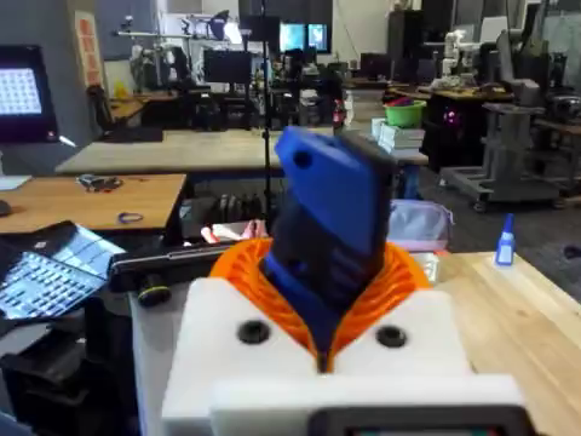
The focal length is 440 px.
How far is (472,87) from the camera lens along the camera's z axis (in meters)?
4.34

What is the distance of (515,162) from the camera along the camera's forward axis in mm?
3576

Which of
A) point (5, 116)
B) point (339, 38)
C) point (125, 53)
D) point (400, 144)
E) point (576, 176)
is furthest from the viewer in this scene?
point (339, 38)

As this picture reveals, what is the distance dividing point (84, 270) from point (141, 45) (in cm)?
423.2

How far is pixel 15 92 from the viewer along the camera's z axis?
1579 millimetres

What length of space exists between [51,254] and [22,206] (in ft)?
2.15

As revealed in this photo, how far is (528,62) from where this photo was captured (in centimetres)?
400.0

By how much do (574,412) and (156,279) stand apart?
567 millimetres

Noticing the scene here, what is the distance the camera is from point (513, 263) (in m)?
0.94

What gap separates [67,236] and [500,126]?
136.57 inches

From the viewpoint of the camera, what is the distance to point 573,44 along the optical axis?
440.8cm

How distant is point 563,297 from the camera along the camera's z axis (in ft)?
2.67

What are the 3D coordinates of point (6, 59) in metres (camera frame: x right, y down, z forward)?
(-0.962, -0.538, 1.544)

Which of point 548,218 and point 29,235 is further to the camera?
point 548,218

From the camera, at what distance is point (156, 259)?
0.29 metres

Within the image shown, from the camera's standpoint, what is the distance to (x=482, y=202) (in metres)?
3.46

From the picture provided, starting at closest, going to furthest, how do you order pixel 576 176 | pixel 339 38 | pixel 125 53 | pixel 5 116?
pixel 5 116, pixel 576 176, pixel 125 53, pixel 339 38

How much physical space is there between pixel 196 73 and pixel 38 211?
3321 millimetres

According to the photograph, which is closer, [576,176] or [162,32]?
[576,176]

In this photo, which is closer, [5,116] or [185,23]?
[5,116]

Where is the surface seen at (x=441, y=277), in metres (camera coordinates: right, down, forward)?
(0.306, 0.122, 0.885)

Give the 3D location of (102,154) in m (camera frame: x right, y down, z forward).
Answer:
(-0.870, -0.296, 2.097)

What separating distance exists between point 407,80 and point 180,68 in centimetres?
241.2
